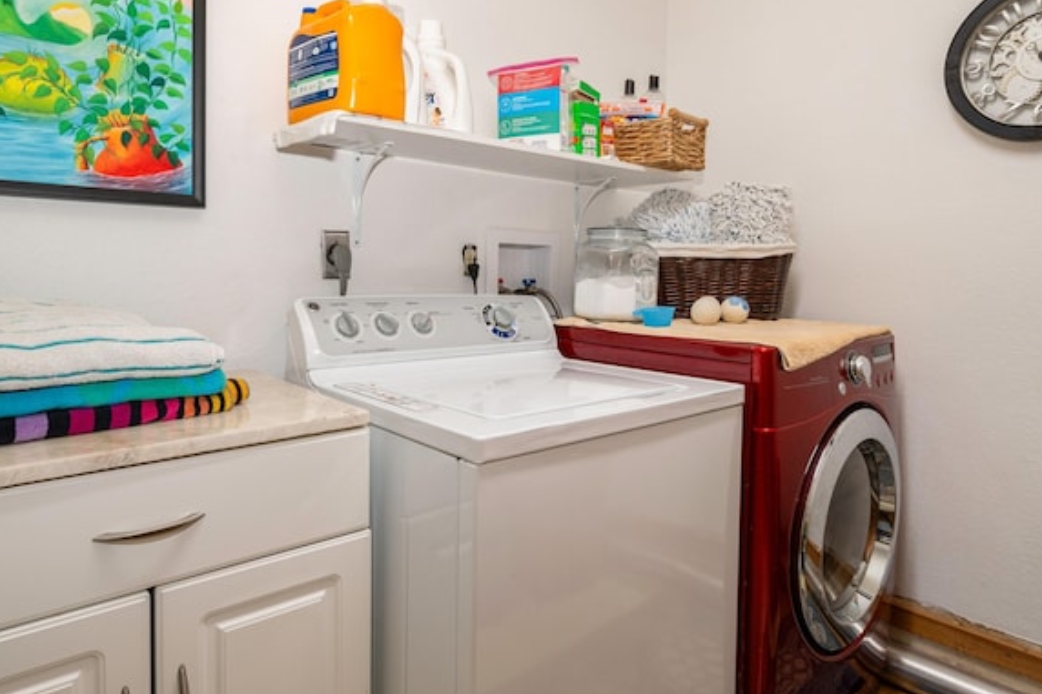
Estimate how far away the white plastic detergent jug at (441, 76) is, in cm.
158.0
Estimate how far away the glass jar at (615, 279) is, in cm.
191.5
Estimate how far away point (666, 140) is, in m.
1.988
